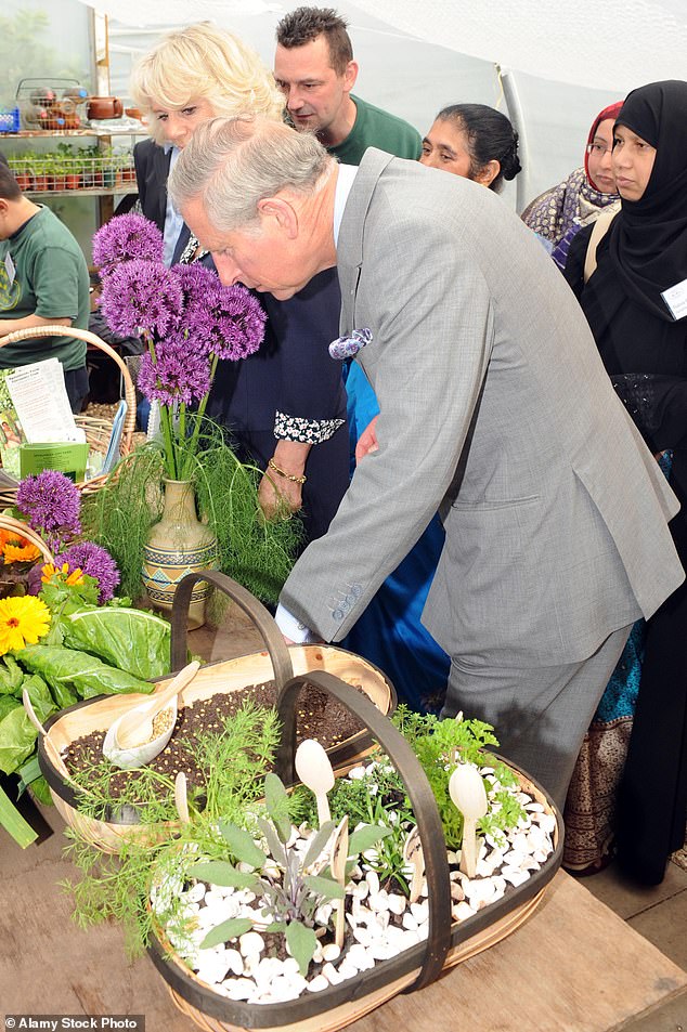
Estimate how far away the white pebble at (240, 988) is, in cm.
81.0
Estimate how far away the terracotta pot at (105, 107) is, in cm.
588.3
